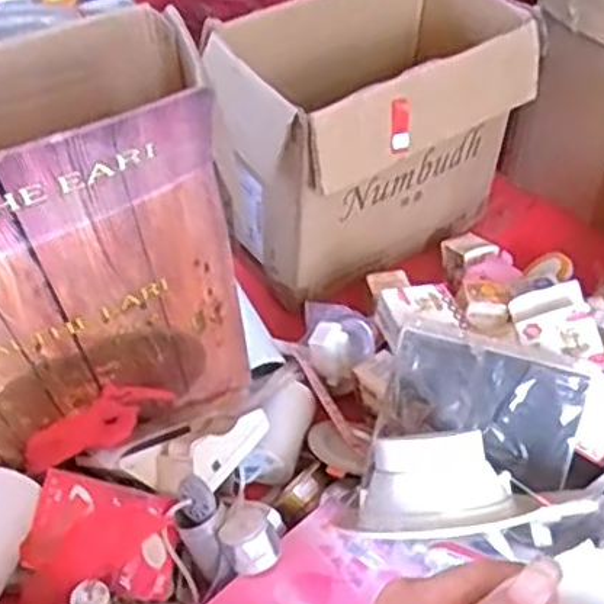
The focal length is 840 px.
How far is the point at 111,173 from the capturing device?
59.2cm

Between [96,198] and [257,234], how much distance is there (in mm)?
521

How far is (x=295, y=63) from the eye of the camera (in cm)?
112.7

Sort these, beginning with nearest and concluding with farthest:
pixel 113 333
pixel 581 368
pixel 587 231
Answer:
pixel 113 333, pixel 581 368, pixel 587 231

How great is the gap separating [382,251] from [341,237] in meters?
0.098

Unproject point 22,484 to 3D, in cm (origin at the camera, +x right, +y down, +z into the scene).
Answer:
(-29.2, 19.0, 85.8)

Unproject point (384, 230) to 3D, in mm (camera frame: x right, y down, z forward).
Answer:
(109, -95, 1128)

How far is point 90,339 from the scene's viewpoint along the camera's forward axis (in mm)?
736

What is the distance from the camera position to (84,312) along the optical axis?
697 millimetres

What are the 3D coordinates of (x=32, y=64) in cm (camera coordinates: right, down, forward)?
(-25.4, -22.4, 79.6)

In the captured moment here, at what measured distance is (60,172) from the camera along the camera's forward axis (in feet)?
1.842

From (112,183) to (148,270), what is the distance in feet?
0.394

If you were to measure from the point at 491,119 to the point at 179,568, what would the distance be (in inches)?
27.11

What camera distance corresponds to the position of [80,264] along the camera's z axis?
0.654 metres

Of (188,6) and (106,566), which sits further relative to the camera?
(188,6)

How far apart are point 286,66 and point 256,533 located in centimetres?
62.5

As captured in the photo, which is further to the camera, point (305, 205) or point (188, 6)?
point (188, 6)

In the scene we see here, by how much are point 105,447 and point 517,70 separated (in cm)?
66.8

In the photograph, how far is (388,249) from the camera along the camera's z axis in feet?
3.791

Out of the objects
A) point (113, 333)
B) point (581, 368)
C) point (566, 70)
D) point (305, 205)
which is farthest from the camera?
point (566, 70)

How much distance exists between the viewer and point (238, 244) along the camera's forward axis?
117.6cm

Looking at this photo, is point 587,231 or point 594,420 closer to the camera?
point 594,420

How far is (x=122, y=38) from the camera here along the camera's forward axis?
0.785 meters
